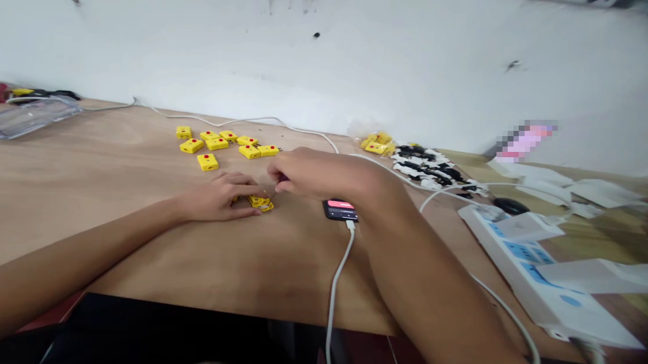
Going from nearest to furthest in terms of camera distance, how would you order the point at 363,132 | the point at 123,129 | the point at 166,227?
the point at 166,227
the point at 123,129
the point at 363,132

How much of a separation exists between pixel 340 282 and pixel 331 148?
0.423 metres

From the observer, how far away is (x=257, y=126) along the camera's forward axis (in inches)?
21.67

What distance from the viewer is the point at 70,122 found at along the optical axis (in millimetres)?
301

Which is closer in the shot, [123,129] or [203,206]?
[203,206]

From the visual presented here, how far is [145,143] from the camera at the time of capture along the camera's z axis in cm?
33.3

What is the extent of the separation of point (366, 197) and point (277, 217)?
20.0cm

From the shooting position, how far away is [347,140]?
24.99 inches

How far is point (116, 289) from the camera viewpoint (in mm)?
162

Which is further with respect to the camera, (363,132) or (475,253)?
(363,132)

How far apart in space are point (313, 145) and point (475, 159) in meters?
0.597

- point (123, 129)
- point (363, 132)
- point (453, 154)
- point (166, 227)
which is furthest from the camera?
point (453, 154)

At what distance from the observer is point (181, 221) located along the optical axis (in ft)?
0.716

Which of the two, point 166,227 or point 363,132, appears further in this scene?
point 363,132

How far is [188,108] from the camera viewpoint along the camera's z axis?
487 mm

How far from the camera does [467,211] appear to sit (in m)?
0.477

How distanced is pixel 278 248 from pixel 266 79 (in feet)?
1.839

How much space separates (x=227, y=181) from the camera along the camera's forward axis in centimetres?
26.1

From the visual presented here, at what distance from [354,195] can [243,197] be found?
0.232 meters

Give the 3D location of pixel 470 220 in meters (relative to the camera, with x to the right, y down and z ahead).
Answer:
(0.261, 0.093, 0.463)

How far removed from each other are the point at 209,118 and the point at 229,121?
0.065 m

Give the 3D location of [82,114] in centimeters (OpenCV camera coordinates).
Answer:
(-66.6, -25.3, 33.3)

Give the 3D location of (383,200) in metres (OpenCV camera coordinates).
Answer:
(0.041, 0.018, 0.160)
